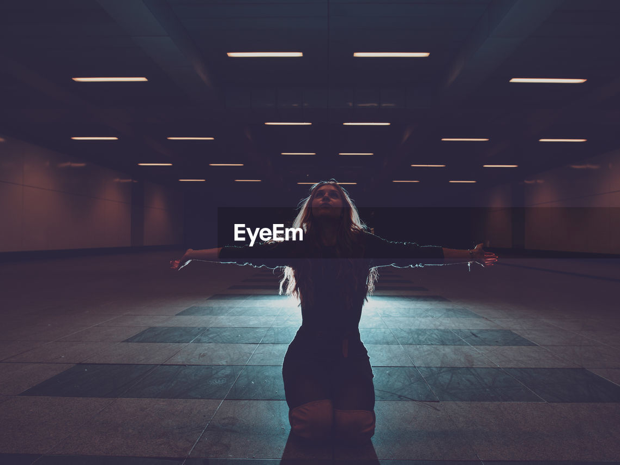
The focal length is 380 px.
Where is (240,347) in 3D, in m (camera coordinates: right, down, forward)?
(-0.85, 1.41, 4.66)

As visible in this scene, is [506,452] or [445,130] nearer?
[506,452]

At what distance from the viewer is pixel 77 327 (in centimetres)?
554

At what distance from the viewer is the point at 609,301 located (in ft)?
25.0

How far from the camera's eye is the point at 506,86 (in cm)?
1013

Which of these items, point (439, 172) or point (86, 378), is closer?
point (86, 378)

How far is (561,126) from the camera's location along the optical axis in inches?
491

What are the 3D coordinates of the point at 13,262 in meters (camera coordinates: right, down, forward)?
(-12.27, 1.24, 16.07)

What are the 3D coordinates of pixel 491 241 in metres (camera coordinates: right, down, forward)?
(13.87, 0.67, 28.46)

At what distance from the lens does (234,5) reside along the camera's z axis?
7495 millimetres

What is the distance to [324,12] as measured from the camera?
7.66m

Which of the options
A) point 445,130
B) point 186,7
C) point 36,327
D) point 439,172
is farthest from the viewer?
point 439,172

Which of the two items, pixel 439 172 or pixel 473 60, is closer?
pixel 473 60

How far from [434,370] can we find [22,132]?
18214 millimetres

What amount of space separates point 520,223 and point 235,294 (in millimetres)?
21035

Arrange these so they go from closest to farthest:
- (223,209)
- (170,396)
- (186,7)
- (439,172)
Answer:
(170,396), (186,7), (439,172), (223,209)

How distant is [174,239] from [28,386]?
1194 inches

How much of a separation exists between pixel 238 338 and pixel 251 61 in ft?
24.8

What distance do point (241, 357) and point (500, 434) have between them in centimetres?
271

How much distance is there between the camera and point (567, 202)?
18.6 meters

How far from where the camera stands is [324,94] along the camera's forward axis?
11414 mm

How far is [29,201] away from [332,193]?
1868 cm

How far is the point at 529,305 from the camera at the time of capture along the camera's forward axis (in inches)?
286
